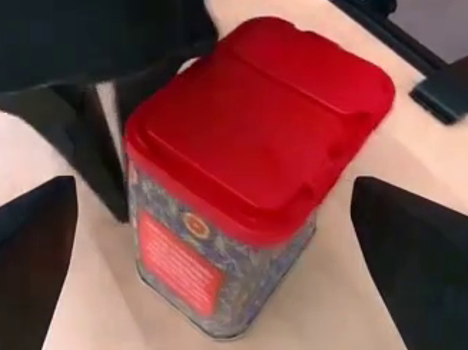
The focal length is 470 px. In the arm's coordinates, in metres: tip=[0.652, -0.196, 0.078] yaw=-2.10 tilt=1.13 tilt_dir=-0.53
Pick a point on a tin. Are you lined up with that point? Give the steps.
Tin: at (254, 167)
Where the gripper would land if lowered vertically: (214, 204)
Offset right in the image ≈ 0.008 m
Offset up in the image ≈ -0.001 m
Image right, in the arm's axes = (cos(yaw), sin(yaw)) = (cos(-2.10), sin(-2.10)) = (-0.505, -0.863)
Image up, in the arm's axes = (-sin(yaw), cos(yaw)) = (0.863, -0.505)
Move = offset right × image right + offset up × image up = 0.008 × (-0.505, -0.863) + (-0.001) × (0.863, -0.505) = (-0.005, -0.006) m
Goal = tip + move = (0.652, -0.196) + (-0.005, -0.006) = (0.647, -0.202) m
Distance to move = √((-0.005)² + (-0.006)²) = 0.008 m
Lined up (within 0.02 m)? 0.008 < 0.02, so yes
